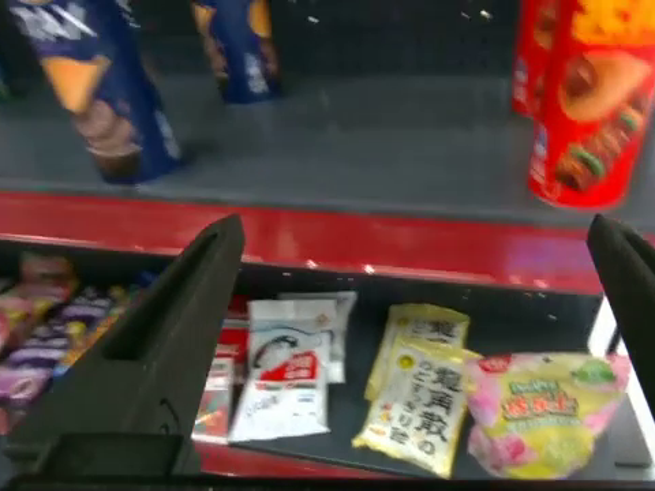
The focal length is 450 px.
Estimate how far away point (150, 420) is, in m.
0.075
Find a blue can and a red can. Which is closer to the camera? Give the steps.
Blue can: pixel (234, 22), depth ~ 44.6 cm
Red can: pixel (616, 40), depth ~ 22.9 cm
Comparison: 22.9 < 44.6
Answer: red can
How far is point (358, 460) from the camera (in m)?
0.602
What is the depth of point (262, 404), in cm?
64.8
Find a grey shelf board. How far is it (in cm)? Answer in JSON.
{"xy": [397, 145], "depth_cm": 38.8}
